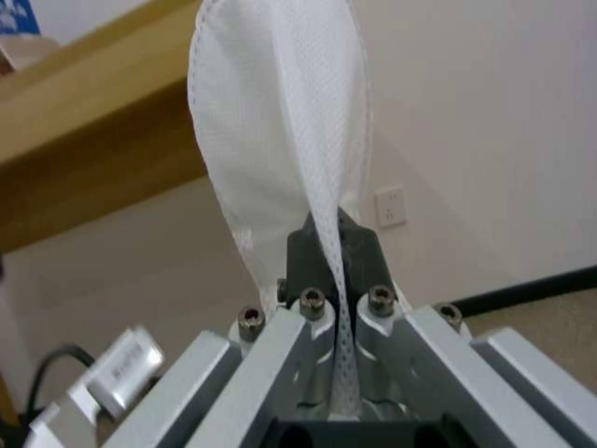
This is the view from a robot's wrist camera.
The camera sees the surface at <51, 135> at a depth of 0.552 m.
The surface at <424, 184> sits 0.930 m from the camera.
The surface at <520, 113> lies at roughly 0.846 m from the camera.
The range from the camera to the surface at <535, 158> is 0.861 m.
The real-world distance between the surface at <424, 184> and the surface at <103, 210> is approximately 1.036 m.
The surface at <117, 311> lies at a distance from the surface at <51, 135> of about 0.757 m.
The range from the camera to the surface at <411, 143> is 0.913 m.
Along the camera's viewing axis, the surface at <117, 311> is 1.160 m out.
